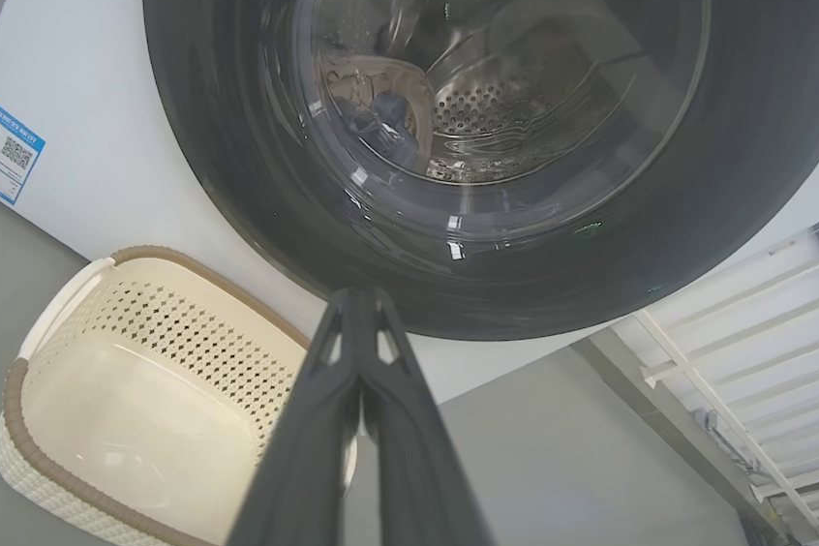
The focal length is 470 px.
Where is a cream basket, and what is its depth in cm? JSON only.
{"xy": [156, 365], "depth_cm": 51.7}
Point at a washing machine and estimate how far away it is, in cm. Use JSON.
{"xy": [711, 65], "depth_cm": 31.0}
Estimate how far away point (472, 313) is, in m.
0.420
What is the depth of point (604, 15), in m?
0.337
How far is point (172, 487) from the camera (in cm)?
45.7
